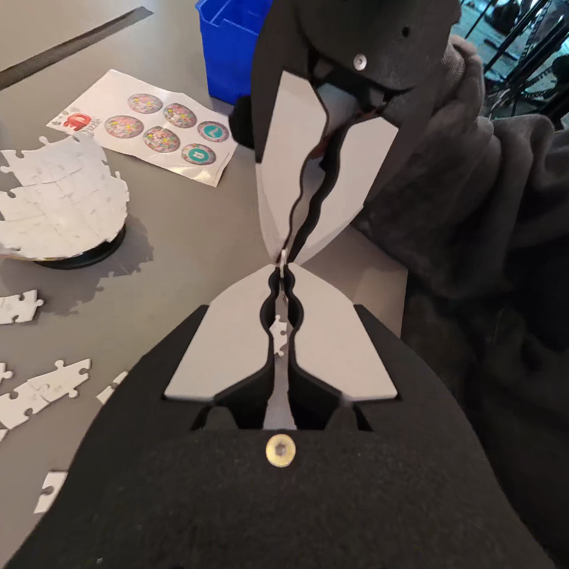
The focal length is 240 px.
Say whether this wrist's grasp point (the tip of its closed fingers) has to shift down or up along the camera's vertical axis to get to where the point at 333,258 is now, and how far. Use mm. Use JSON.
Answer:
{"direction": "up", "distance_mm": 25}

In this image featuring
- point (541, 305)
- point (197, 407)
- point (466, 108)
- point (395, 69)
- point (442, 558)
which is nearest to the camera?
point (442, 558)

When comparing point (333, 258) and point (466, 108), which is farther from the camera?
point (333, 258)

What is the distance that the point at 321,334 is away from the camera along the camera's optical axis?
3.23 inches

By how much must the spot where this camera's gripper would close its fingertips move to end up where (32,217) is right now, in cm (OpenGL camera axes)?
(-24.4, 5.5, -8.9)

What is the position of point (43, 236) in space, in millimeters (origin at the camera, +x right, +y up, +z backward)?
(-232, 46, -230)

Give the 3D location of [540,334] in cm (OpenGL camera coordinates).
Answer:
(29.9, -5.9, -27.9)

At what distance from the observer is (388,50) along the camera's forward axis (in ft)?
0.358

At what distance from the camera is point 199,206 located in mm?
303

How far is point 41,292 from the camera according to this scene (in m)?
0.221

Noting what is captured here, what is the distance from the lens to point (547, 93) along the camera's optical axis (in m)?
2.127

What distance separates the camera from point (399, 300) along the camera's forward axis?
0.327m

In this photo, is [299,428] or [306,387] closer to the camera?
[306,387]

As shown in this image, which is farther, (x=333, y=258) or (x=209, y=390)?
(x=333, y=258)

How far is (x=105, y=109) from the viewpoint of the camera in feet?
1.063

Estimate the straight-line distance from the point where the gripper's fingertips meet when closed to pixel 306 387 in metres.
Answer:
0.084

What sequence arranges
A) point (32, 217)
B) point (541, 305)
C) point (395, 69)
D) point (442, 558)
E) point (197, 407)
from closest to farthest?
point (442, 558) < point (197, 407) < point (395, 69) < point (32, 217) < point (541, 305)

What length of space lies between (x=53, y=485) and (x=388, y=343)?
25.7 centimetres

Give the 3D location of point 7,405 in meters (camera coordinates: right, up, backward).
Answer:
(-0.213, -0.093, -0.184)

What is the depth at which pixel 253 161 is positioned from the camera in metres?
0.360

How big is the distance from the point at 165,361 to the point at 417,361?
0.076 metres

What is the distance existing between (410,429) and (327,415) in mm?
23

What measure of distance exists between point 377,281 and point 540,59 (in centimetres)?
383.2

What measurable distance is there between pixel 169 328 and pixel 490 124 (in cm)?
38.1

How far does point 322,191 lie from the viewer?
0.456 ft

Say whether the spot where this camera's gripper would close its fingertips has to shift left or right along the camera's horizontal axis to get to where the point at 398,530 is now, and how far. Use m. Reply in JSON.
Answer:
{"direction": "right", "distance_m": 0.020}
